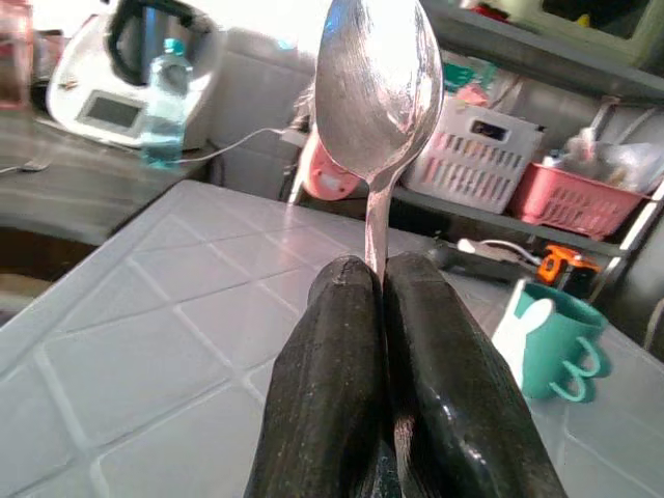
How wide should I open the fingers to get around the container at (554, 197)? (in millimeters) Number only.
118
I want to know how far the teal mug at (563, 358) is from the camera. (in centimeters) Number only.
36.5
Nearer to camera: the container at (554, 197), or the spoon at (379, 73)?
spoon
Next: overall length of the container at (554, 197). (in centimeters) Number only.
24.6
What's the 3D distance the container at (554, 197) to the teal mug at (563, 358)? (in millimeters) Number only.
595
